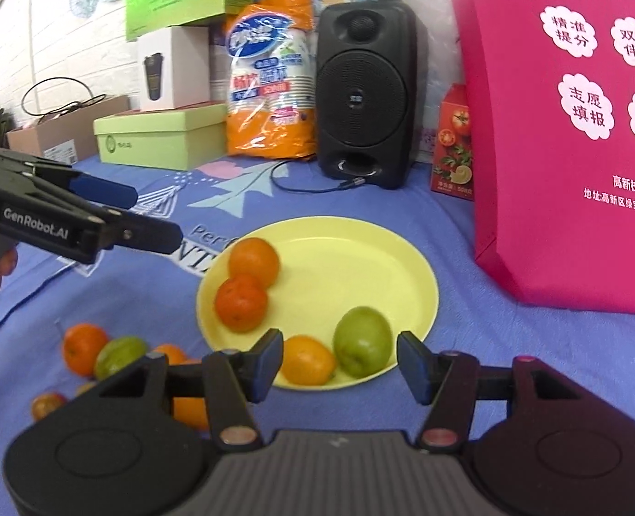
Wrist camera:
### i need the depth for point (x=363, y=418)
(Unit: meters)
It's roughly 0.184 meters from the lens.

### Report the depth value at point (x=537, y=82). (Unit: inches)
Depth: 9.2 inches.

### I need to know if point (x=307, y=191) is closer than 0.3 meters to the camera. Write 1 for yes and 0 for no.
0

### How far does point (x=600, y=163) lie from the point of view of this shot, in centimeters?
Its depth is about 21.9 centimeters.

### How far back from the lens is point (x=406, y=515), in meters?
0.037 meters or so.

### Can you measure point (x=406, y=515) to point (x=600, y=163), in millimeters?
323 millimeters

